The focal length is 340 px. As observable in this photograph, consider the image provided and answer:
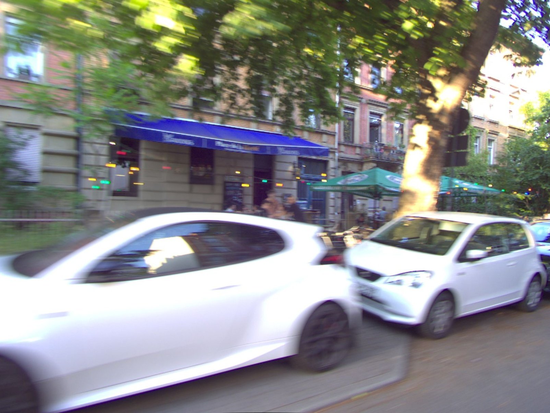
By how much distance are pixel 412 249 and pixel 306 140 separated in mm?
12009

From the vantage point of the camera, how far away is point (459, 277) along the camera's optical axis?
4.41 m

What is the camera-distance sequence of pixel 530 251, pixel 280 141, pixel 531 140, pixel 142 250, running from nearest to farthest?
pixel 142 250, pixel 530 251, pixel 280 141, pixel 531 140

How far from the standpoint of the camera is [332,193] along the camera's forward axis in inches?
747

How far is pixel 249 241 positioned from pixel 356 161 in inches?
699

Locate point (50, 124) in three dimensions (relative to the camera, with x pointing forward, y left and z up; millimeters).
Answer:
(11808, 7988, 2792)

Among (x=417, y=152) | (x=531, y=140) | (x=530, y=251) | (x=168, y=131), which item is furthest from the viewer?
(x=531, y=140)

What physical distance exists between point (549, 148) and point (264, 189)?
13774mm

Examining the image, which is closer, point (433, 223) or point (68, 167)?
point (433, 223)

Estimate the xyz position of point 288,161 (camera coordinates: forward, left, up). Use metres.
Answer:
(17.24, -0.66, 2.21)

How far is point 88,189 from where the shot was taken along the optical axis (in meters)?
12.6

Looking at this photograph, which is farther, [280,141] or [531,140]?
[531,140]

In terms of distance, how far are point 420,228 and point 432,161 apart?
1.49 m

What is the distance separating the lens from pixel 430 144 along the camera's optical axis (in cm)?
687

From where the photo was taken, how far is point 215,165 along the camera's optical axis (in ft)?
49.7

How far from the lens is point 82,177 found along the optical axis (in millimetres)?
12470

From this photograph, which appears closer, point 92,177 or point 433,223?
point 433,223

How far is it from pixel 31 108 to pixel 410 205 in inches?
493

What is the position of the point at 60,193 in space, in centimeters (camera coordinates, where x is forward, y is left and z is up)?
(992, 640, 38)

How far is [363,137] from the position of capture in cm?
2027

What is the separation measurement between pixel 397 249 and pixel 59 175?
39.4ft

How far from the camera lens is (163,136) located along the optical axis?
1143 centimetres

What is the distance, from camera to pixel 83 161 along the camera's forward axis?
12465mm
